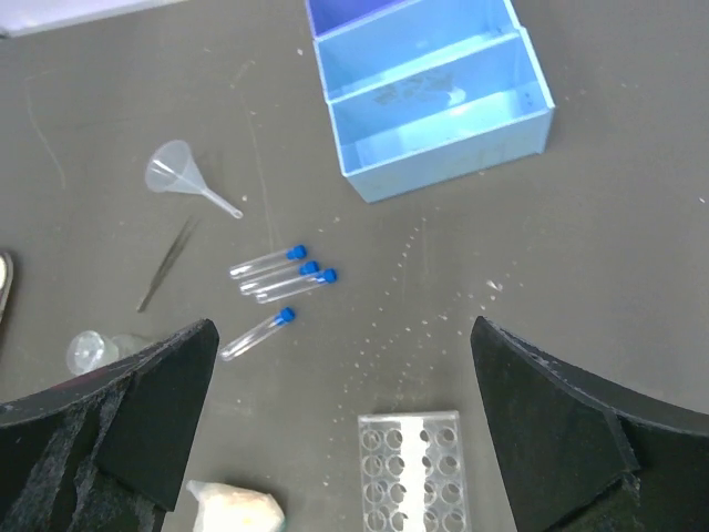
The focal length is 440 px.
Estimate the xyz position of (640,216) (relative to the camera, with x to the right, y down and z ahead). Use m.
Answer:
(0.231, -0.043, 0.347)

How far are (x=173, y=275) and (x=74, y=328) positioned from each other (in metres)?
0.143

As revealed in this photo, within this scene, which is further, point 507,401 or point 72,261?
point 72,261

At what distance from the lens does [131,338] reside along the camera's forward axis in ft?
1.469

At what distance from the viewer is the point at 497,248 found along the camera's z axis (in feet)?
1.231

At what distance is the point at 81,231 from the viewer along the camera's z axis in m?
0.537

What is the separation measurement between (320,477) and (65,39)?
2.400 ft

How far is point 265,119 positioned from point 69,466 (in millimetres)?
471

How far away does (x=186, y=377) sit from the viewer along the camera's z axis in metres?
0.122

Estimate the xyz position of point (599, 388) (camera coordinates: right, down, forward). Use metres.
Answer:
(0.051, 0.025, 0.089)

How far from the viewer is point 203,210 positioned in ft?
1.592

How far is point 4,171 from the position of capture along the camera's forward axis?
0.616 m

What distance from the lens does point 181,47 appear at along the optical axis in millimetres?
570

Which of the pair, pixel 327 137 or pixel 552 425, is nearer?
pixel 552 425

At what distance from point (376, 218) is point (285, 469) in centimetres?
24.3

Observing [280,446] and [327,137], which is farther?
[327,137]

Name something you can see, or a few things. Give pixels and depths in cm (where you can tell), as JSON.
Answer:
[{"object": "clear funnel", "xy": [183, 176]}, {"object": "pale packet", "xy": [234, 511], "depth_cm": 35.4}, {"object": "clear tube rack", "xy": [410, 471]}, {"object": "blue compartment box", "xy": [432, 100], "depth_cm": 40.1}]

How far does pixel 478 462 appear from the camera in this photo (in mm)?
337
